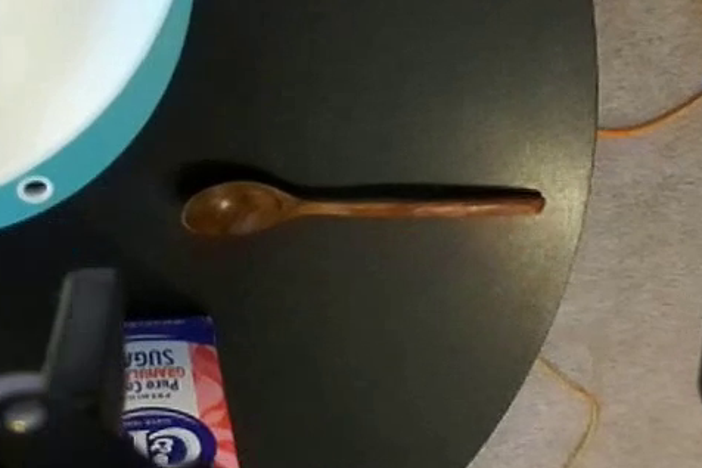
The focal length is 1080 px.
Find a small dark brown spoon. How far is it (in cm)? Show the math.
Pixel: (244, 207)
Endpoints: (183, 208), (543, 208)
Span in the image = 543 - 183 = 360 px
True span ≈ 23.0 cm
Depth = focal length × true span / span in the image = 1080 × 23.0 / 360 = 69.0 cm
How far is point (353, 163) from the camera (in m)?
0.66
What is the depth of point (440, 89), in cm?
63.2
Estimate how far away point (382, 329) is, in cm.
73.6
